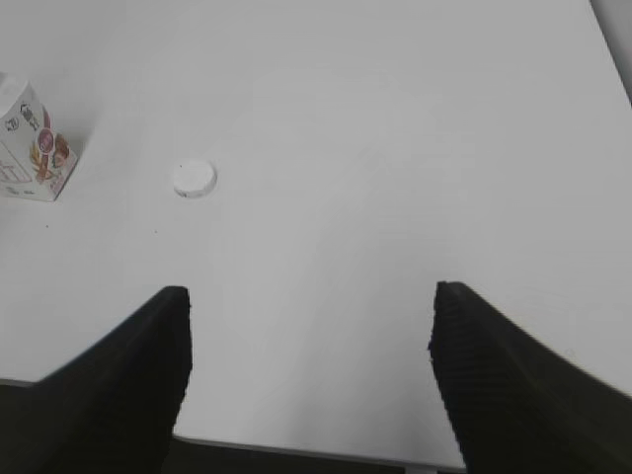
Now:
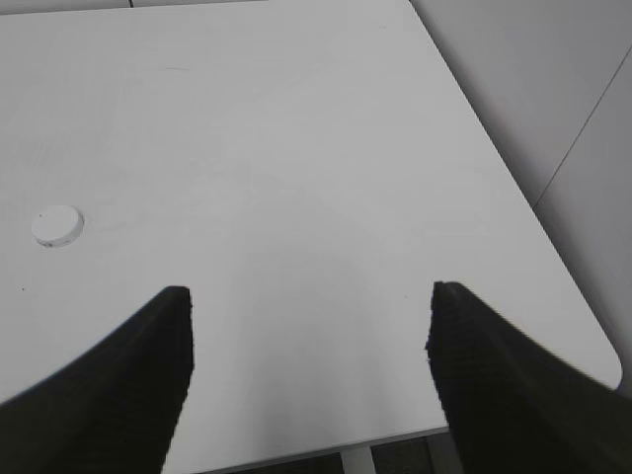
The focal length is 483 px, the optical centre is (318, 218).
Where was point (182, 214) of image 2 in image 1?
[305, 189]
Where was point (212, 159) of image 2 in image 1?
[343, 140]
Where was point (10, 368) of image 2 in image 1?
[133, 300]
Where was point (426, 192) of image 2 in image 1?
[566, 214]
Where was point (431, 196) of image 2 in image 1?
[571, 219]
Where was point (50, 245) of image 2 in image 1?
[185, 195]
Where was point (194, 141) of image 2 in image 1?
[328, 119]
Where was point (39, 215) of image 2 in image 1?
[180, 166]
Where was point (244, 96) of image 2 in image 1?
[386, 80]
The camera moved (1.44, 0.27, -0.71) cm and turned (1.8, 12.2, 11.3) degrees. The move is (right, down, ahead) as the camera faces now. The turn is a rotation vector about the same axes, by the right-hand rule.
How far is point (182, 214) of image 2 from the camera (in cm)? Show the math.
In image 1: (305, 189)
Lens distortion: small
Corrected for the turn = (305, 189) rotated by (-1.8, -12.2, -11.3) degrees = (196, 217)
Disparity in x = 196 - 182 = 14 px
Pixels from centre = 196 - 318 = -122 px
Depth = (focal length * move right - pixels from centre * move ahead) / disparity = (483 * 1.44 - (-122) * (-0.71)) / 14 = (695.52 - 86.62) / 14 = 608.9 / 14 = 43.5 cm
